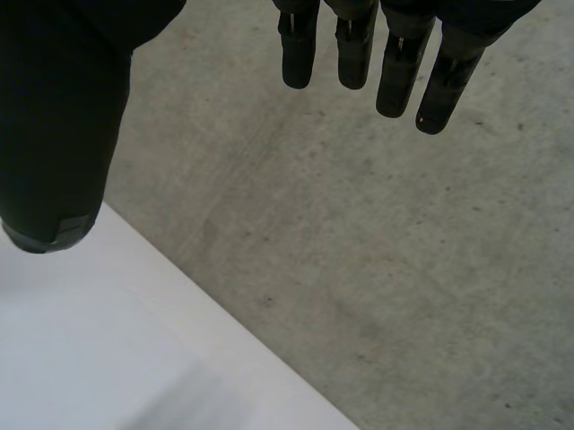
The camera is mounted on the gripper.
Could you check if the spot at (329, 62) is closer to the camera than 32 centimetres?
no
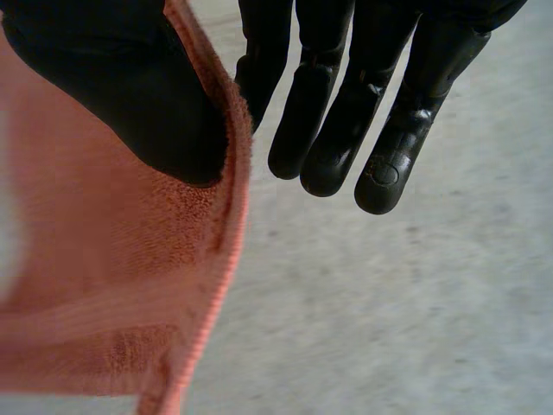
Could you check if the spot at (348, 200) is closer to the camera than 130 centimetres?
yes
